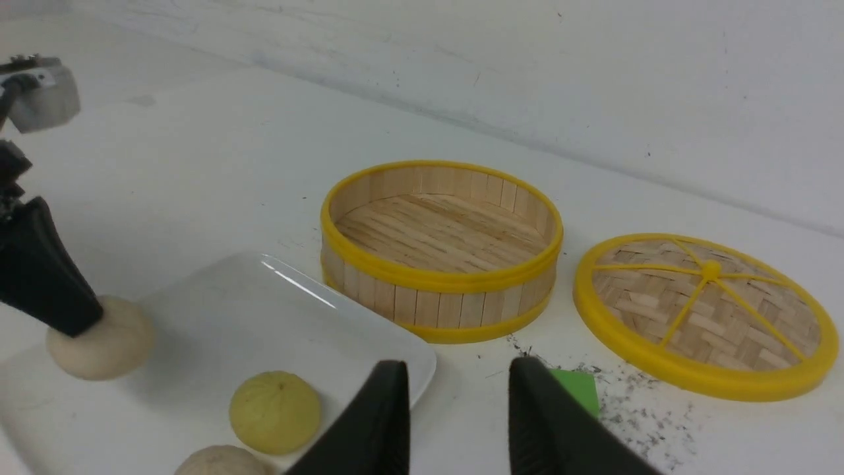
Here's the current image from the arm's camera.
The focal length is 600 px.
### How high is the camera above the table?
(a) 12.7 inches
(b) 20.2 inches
a

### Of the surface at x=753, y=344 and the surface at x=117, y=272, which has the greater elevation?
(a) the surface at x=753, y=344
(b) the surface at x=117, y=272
a

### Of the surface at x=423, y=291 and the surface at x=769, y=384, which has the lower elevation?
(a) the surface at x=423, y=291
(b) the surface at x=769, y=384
b

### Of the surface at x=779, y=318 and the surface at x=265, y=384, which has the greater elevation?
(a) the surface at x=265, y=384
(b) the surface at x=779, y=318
a

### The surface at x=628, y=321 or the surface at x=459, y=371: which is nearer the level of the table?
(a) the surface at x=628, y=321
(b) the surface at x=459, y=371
b

